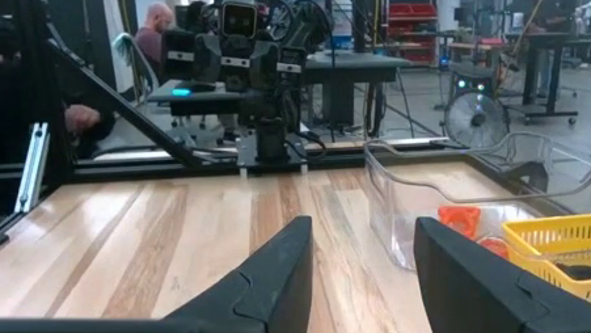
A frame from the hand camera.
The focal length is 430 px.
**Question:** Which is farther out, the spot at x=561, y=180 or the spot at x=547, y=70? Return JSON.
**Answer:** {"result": "spot at x=547, y=70"}

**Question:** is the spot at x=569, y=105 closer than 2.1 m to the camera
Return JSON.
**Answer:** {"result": false}

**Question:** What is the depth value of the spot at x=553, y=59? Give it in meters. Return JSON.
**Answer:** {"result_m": 3.95}

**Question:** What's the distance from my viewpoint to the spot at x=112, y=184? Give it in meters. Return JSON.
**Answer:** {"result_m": 0.73}

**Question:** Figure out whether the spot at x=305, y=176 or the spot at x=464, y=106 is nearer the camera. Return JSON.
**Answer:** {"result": "spot at x=305, y=176"}

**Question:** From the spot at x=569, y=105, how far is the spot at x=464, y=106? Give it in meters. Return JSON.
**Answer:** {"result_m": 1.75}

